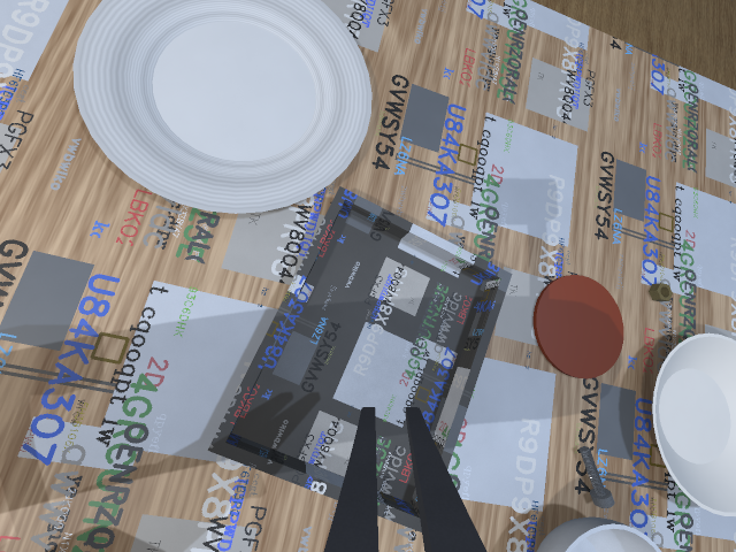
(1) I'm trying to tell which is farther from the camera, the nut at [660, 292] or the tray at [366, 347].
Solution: nut
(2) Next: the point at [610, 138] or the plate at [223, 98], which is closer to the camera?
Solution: plate at [223, 98]
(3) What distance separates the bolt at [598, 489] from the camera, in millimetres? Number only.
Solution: 270
